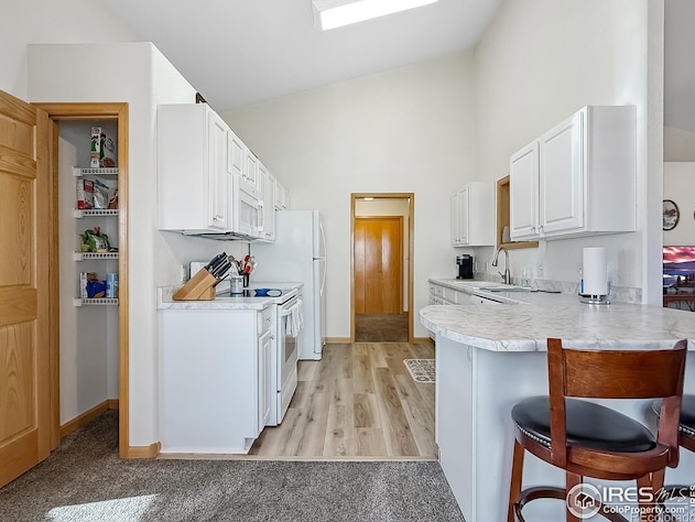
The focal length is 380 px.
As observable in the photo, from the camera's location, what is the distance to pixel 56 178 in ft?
7.54

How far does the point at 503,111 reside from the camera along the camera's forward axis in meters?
4.23

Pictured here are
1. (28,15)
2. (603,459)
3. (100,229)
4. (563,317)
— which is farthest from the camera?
(100,229)

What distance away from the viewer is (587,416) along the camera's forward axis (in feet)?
3.86

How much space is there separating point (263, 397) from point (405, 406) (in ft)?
3.80

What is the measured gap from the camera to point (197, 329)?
7.40 ft

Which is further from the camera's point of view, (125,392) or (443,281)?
(443,281)

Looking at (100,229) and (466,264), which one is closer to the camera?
(100,229)

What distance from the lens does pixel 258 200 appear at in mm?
3388

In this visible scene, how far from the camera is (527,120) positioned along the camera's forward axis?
12.0ft

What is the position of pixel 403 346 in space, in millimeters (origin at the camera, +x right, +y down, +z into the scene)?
(754, 1144, 5115)

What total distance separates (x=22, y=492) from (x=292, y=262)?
2.92m

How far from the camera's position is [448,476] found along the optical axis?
1843mm

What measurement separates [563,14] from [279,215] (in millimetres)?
3170

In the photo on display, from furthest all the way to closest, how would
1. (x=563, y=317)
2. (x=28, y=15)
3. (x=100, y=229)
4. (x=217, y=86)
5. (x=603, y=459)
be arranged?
(x=217, y=86), (x=100, y=229), (x=28, y=15), (x=563, y=317), (x=603, y=459)

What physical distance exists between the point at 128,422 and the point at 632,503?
245 centimetres

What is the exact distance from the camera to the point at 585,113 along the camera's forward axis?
2182mm

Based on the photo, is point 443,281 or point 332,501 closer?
point 332,501

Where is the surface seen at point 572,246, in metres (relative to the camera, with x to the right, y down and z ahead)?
(1.71, -0.11, 2.90)

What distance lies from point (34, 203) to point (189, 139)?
883 millimetres

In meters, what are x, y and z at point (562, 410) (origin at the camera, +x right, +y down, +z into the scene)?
(0.57, 0.40, 1.02)

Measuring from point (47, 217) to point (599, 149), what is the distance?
317 centimetres

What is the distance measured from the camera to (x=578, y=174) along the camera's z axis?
2.24 metres
